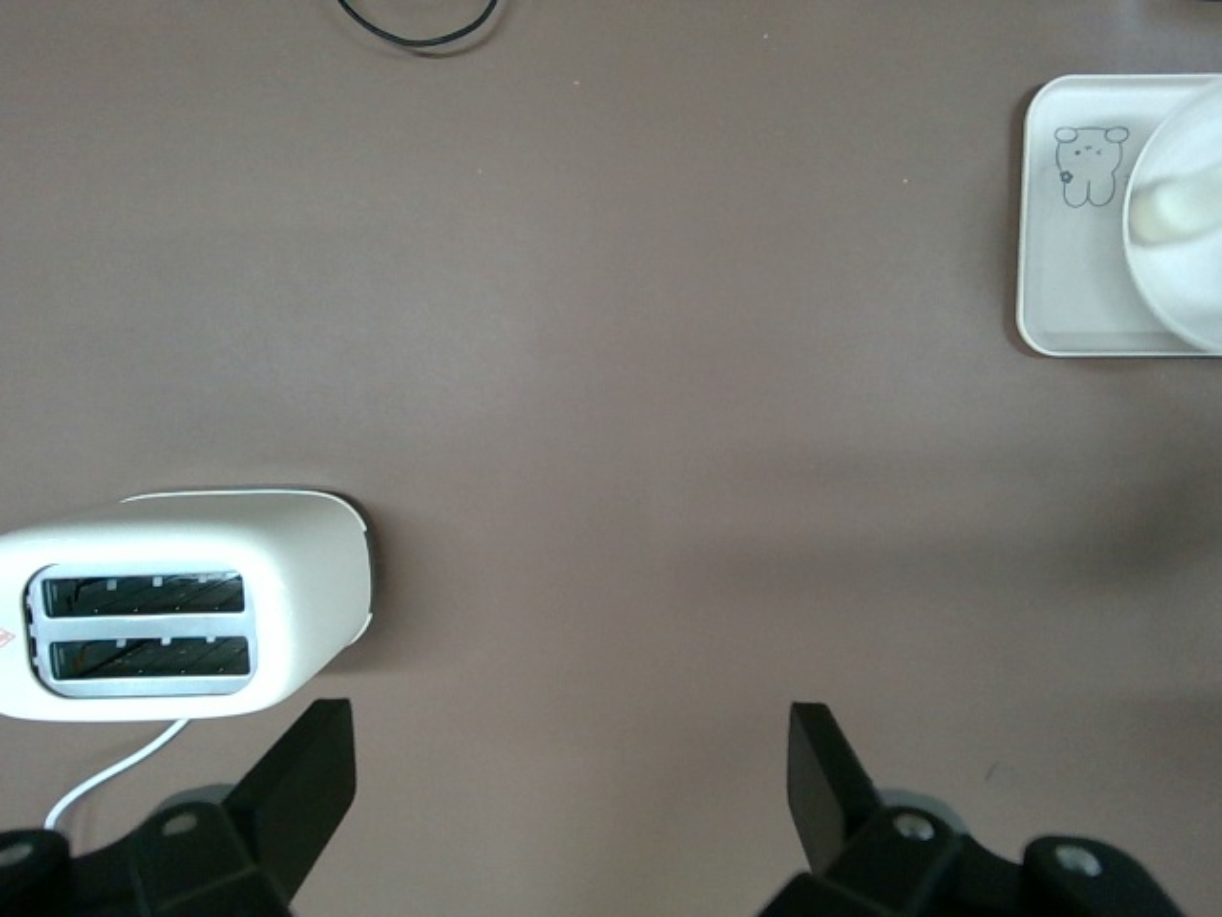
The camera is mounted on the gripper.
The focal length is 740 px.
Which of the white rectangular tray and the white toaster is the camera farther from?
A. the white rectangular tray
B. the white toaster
A. the white rectangular tray
